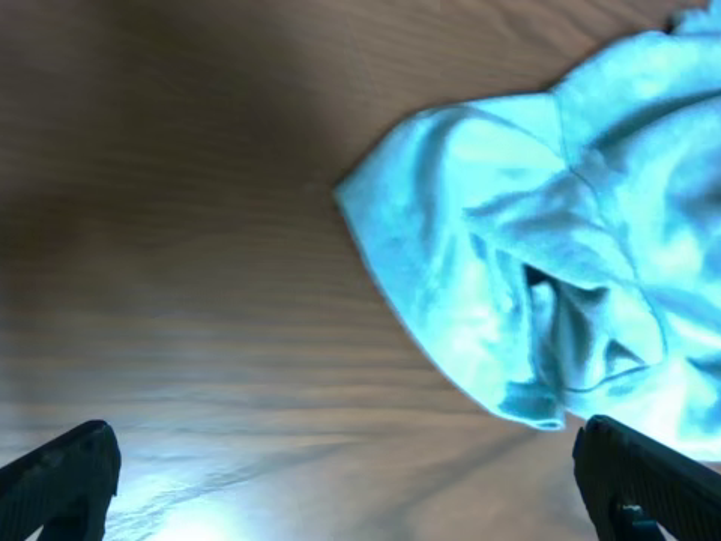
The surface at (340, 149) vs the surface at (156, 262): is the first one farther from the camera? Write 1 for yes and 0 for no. 1
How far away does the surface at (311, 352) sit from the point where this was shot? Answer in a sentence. Looking through the camera, the surface at (311, 352) is about 18.8 cm away.
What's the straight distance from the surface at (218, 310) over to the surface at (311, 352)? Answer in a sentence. The surface at (218, 310) and the surface at (311, 352) sit about 3.9 cm from each other.
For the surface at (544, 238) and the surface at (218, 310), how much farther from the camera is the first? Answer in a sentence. Relative to the camera, the surface at (544, 238) is deeper than the surface at (218, 310) by 4.1 cm.
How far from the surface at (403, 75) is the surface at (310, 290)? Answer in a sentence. The straight-line distance between the surface at (310, 290) and the surface at (403, 75) is 10.0 cm.
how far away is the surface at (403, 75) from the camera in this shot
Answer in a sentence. The estimated depth of the surface at (403, 75) from the camera is 20.8 cm.
